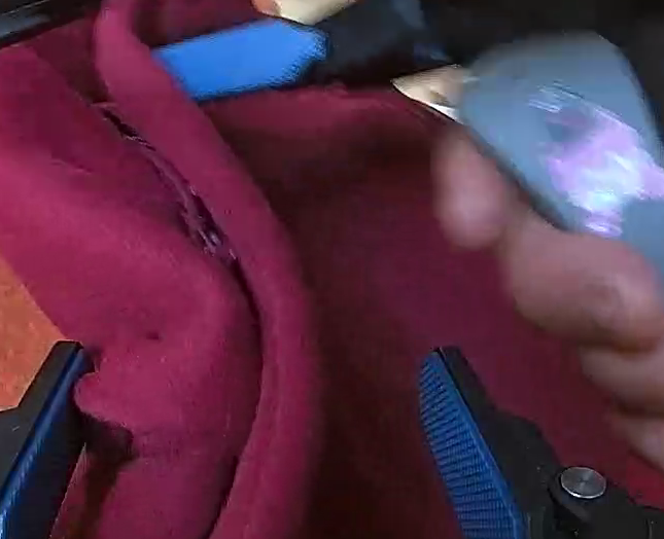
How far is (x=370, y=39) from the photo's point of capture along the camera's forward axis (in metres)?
0.156

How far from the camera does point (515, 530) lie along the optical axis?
0.253 ft

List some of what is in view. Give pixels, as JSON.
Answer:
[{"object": "dark red garment", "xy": [266, 357]}]

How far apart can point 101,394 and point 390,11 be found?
0.112 meters

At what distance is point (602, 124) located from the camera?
9.6 cm

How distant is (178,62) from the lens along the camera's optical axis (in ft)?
0.568

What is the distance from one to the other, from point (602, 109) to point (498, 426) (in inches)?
2.13

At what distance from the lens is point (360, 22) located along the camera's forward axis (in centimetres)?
15.6

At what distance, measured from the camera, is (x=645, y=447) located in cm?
10.6

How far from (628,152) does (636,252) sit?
1.6 centimetres

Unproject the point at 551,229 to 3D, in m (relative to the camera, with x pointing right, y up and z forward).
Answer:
(0.037, 0.006, 0.102)

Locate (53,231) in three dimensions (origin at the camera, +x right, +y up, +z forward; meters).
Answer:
(-0.058, 0.007, 0.123)

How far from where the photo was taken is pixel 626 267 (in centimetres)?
9.4

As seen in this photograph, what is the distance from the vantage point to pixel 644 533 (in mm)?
71
